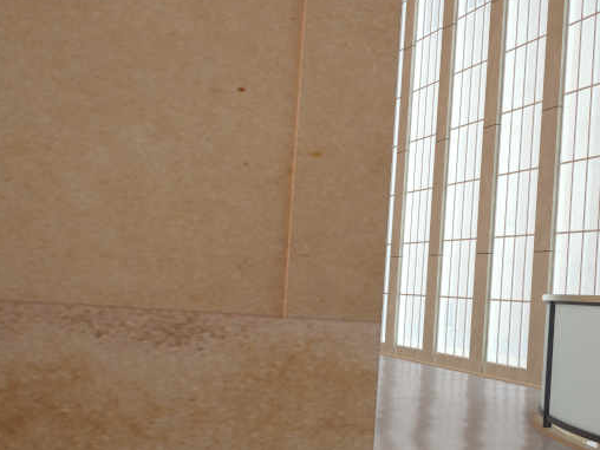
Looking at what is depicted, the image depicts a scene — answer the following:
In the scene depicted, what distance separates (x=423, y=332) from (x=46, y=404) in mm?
27212

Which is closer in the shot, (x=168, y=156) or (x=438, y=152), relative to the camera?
(x=168, y=156)

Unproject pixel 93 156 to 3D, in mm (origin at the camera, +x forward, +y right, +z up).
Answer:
(5311, -1038, 344)

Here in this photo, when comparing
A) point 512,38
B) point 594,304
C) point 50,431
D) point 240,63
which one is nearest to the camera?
point 50,431

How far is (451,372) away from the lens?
23163mm

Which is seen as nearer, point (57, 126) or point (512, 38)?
point (57, 126)

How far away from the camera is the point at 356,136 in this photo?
223 inches

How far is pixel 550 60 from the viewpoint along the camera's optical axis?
84.2ft

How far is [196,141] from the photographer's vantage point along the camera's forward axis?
17.9 ft

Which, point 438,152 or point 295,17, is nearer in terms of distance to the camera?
point 295,17

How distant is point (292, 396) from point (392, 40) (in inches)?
79.0

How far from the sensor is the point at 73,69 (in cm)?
530

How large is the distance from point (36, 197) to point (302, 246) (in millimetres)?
1388

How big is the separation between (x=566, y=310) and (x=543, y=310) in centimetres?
1230

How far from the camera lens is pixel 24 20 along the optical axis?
17.2ft

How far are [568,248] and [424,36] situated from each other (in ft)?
39.9

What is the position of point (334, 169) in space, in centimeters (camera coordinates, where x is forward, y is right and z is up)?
(563, 19, 30)

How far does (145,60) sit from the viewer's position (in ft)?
17.7

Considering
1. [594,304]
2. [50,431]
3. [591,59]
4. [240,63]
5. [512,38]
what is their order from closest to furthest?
[50,431]
[240,63]
[594,304]
[591,59]
[512,38]

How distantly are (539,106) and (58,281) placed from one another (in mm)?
22535

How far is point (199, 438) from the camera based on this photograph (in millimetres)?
5363

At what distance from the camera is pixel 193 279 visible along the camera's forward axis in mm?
5422

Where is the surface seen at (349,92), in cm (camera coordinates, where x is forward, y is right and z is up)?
(567, 27, 71)
